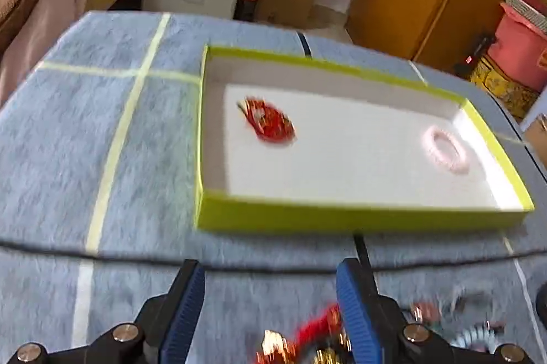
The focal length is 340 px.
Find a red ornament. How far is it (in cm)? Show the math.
Position in the image: (272, 127)
Edge pixels: (254, 98), (282, 142)
Span in pixels = sqrt((282 - 254)**2 + (142 - 98)**2) = 52 px
Physical span ~ 3.9 cm
Distance = focal length * physical span / span in pixels = 340 * 3.9 / 52 = 25.5 cm
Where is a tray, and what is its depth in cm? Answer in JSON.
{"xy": [355, 169], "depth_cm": 24.6}
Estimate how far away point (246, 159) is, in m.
0.226
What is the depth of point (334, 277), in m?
0.185
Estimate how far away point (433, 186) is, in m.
0.256
